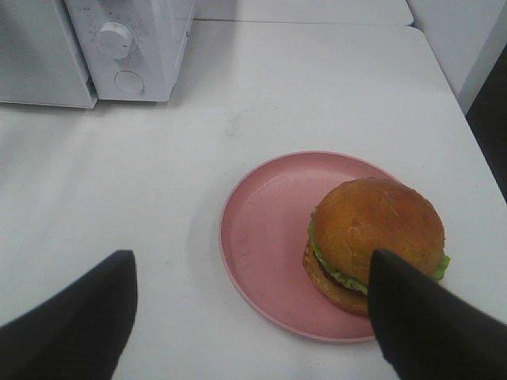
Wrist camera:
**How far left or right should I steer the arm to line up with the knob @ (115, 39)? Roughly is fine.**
14 cm to the left

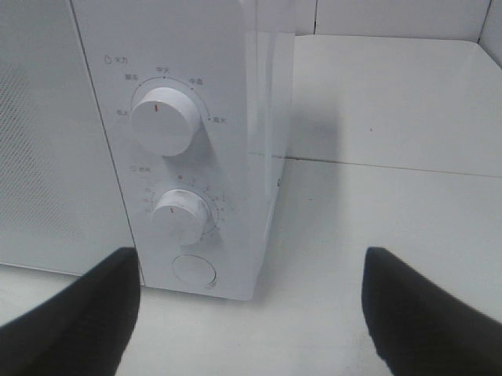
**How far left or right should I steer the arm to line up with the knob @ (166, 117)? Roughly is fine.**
4 cm to the left

